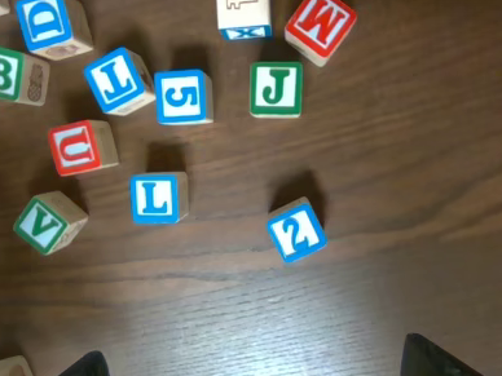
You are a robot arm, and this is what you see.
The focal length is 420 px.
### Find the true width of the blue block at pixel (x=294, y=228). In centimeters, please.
3.0 centimeters

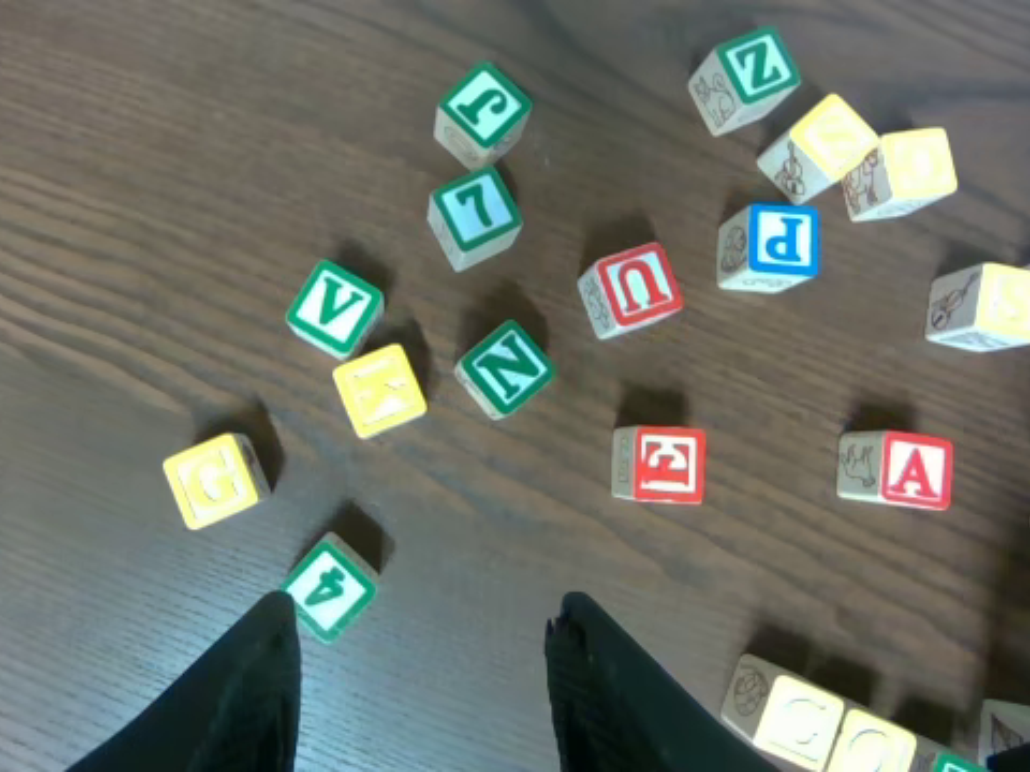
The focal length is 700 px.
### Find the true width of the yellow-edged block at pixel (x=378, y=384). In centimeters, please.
3.1 centimeters

